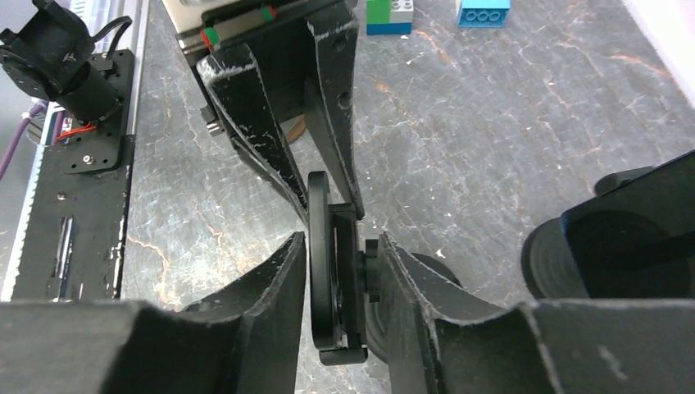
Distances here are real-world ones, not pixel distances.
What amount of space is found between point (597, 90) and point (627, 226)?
1.099ft

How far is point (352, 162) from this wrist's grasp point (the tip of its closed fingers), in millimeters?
63

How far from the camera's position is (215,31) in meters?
0.14

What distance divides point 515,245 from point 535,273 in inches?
1.45

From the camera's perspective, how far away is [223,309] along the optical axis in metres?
0.07

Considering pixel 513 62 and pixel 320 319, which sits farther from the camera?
pixel 513 62

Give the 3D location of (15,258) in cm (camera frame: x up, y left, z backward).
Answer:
(-6.9, 37.8, -40.3)

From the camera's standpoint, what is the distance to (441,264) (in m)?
0.37

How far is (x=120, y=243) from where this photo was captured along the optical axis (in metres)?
0.41

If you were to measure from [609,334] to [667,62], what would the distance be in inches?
24.10

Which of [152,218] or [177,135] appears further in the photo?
[177,135]

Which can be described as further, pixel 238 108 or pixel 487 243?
pixel 487 243

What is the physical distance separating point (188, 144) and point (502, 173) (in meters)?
0.39

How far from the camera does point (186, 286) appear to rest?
38.2 cm

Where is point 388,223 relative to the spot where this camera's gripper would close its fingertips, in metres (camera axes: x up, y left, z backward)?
(-0.012, -0.049, -0.247)

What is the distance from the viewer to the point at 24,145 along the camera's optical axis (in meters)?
0.47

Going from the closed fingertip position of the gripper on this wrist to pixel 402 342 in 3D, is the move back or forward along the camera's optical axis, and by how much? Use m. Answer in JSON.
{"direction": "back", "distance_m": 0.063}

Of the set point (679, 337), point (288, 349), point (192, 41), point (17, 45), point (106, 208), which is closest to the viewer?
point (679, 337)

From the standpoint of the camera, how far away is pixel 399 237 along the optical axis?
15.33 inches

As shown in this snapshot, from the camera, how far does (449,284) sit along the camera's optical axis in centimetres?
9.0

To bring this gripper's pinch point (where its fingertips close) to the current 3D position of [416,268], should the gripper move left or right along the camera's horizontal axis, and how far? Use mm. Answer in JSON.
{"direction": "right", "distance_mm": 22}

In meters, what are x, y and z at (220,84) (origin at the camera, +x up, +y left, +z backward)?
(0.043, 0.048, -0.134)

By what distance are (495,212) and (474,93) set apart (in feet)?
0.54

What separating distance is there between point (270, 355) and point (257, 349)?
0.01m

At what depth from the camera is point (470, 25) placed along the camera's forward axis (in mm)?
503

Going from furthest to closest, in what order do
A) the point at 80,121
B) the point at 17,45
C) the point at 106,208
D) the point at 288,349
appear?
the point at 80,121 → the point at 106,208 → the point at 17,45 → the point at 288,349

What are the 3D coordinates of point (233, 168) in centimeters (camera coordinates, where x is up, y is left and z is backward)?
(3.6, 13.9, -43.6)
